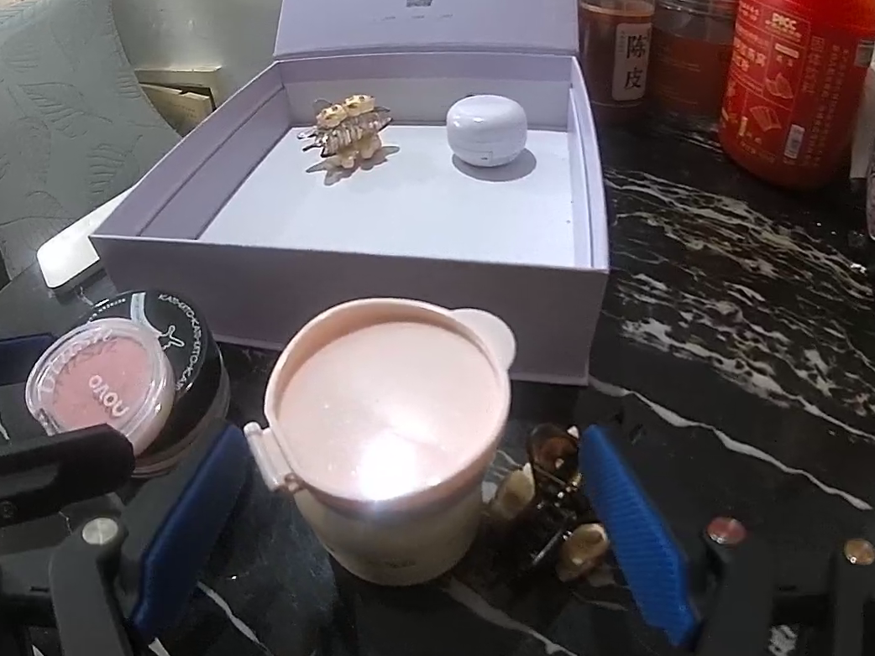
If the pink blush compact located at column 106, row 380 slid sideways at a constant speed, which way, right or left, would get it out of the photo later?
Answer: right
If the gold hair clip located at column 349, row 128 and the black-lidded powder jar located at column 190, row 359 swapped places, would the gold hair clip located at column 349, row 128 end up farther from the camera than it is now?
Answer: no
In a horizontally flipped copy of this photo, is the gold hair clip located at column 349, row 128 to the left or right of the pink blush compact located at column 106, row 380?
Answer: left
Would you be wrong to say the red canister located at column 799, row 74 is in neither the centre nor the left of the picture?
Answer: no
